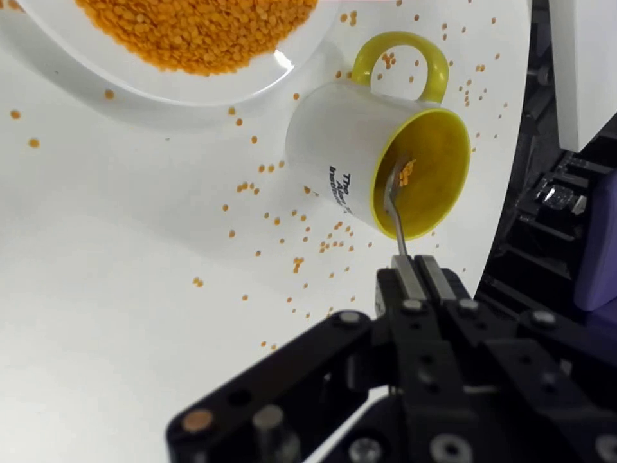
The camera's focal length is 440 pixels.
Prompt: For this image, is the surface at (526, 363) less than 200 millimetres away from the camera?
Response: yep

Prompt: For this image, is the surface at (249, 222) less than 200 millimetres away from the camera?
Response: nope

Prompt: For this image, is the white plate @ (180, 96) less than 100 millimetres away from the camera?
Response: nope

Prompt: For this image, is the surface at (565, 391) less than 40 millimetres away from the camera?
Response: nope

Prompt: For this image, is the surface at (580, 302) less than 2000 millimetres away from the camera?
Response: yep

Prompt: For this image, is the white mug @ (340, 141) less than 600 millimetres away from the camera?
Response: yep

